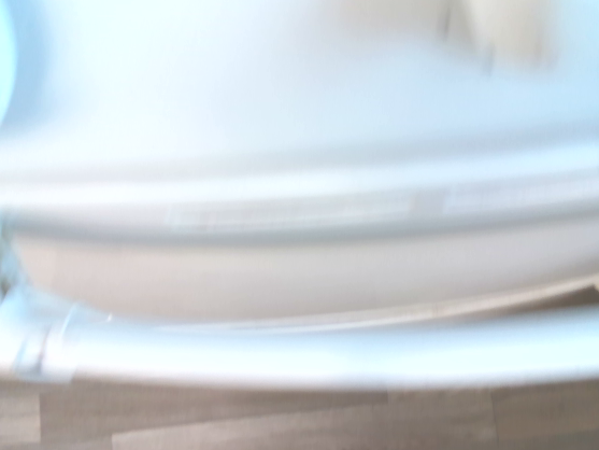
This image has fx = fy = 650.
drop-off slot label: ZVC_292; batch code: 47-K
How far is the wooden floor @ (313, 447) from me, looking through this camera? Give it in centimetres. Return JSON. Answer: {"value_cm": 93.5}
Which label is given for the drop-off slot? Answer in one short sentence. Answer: The drop-off slot label is ZVC_292.
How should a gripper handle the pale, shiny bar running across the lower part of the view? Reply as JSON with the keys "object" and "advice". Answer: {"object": "pale shiny bar", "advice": "Wait for a sharper view before touching it, then approach slowly and avoid pushing hard, since it may be fixed in place."}
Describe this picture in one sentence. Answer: A very blurry, bright view shows a pale surface with a curved edge, a shiny whitish bar below it, and a grey-brown plank-patterned floor at the bottom.
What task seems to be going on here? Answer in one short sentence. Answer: The image is too blurry to tell what task is going on, though the blur suggests the camera may be moving.
